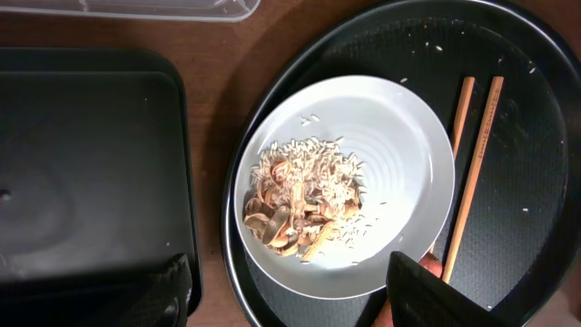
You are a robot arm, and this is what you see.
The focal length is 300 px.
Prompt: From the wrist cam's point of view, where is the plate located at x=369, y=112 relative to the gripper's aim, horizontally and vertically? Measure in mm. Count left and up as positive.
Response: [-64, 5]

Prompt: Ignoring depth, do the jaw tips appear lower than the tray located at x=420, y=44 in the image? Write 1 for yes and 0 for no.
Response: 1

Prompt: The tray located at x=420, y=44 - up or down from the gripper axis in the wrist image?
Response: up

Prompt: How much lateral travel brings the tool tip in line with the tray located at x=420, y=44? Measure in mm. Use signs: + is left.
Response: -107

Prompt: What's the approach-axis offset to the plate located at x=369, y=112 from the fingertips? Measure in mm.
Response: 163

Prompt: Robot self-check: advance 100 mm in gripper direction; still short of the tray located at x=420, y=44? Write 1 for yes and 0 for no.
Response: 1

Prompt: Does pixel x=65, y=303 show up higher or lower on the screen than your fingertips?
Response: lower

